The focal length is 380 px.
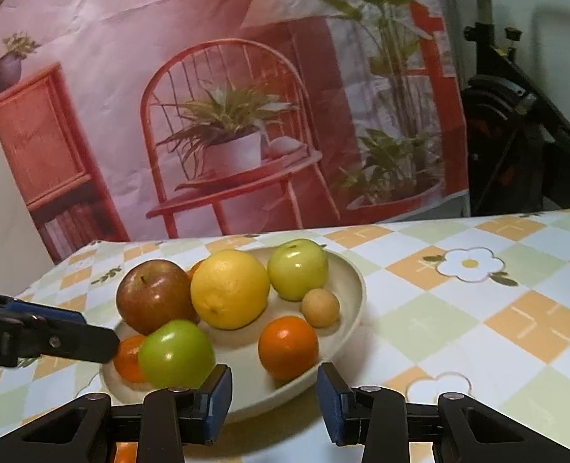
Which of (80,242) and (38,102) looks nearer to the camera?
(38,102)

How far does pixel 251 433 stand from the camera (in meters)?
0.18

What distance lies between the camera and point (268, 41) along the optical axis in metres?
0.86

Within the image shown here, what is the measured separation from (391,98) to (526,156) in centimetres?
45.2

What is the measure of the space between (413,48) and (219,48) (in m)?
0.55

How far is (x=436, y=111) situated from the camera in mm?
1045

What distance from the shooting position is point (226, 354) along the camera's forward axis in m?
0.25

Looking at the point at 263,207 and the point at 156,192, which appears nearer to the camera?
the point at 156,192

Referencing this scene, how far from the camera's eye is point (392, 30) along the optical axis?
94.0cm

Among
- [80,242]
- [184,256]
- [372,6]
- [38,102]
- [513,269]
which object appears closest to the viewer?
[513,269]

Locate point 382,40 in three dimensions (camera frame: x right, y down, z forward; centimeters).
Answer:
(26.8, -53.9, 94.2)

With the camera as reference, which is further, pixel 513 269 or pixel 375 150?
pixel 375 150

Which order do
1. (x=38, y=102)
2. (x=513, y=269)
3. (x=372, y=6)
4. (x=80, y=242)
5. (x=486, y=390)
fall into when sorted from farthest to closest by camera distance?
1. (x=372, y=6)
2. (x=80, y=242)
3. (x=38, y=102)
4. (x=513, y=269)
5. (x=486, y=390)

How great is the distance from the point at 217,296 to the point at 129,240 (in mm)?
717

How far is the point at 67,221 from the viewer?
32.00 inches

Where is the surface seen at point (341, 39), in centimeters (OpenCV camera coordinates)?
(15.1, -51.4, 91.1)

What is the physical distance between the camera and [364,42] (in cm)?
92.9

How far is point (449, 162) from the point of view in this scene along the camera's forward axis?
3.646 feet

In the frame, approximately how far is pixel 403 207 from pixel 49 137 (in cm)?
98.2

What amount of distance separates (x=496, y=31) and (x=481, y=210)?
0.63 metres

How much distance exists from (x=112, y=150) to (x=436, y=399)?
84.7 cm

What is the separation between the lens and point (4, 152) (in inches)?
28.08

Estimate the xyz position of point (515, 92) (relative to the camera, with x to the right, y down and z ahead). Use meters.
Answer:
(0.676, -0.433, 0.922)
